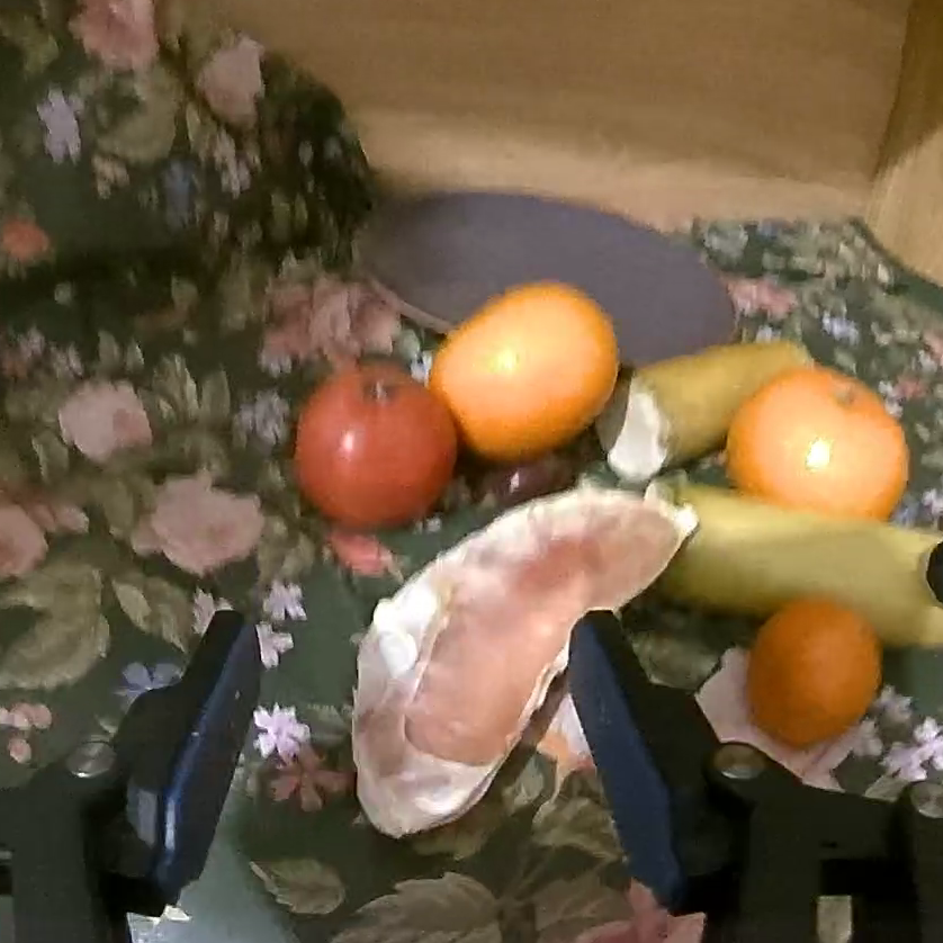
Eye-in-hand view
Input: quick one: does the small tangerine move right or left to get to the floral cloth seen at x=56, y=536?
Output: Left.
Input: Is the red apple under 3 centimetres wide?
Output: No.
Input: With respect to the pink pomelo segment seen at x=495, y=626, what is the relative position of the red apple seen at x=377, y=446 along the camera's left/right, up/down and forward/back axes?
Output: Left: 3 centimetres, up: 4 centimetres, forward: 4 centimetres.
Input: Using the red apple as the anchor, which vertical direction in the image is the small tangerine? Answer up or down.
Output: Down.
